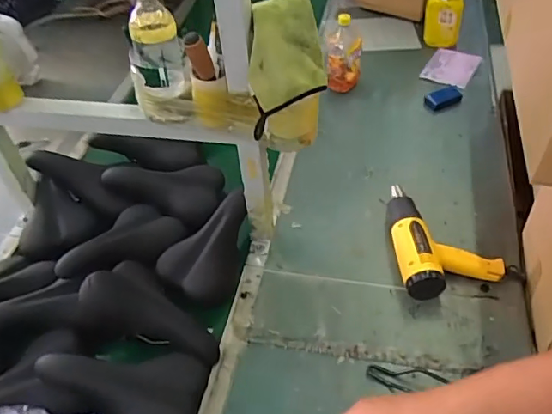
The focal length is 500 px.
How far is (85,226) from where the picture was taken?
109.9cm

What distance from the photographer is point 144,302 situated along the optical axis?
0.87 meters

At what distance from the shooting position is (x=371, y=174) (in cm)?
116.5

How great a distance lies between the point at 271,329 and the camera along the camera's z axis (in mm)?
907

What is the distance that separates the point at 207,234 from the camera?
976mm

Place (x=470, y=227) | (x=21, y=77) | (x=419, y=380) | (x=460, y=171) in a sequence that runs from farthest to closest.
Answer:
(x=21, y=77) → (x=460, y=171) → (x=470, y=227) → (x=419, y=380)

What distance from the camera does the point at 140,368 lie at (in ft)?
2.66

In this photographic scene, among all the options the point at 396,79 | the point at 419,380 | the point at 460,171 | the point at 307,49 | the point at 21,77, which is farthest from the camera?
the point at 21,77

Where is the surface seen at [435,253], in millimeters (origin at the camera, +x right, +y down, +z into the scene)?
(293, 86, 920)

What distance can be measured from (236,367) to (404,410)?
0.43 meters

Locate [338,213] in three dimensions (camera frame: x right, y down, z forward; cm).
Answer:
(13.7, 1.4, 110.3)

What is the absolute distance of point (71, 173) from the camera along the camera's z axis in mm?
1138

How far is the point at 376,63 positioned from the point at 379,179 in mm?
479

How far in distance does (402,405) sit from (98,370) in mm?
497

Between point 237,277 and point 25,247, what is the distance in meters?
0.47

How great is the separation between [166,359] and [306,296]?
27.9 cm

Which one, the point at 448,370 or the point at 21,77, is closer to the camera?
the point at 448,370

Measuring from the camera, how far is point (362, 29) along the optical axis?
1.62 meters

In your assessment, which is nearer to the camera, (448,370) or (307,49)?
(307,49)

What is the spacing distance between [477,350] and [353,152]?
0.54 metres

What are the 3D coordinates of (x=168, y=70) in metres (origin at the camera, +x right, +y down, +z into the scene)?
(-0.175, -0.224, 0.829)

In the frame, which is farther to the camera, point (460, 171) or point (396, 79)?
point (396, 79)

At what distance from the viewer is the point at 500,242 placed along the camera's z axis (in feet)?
3.47
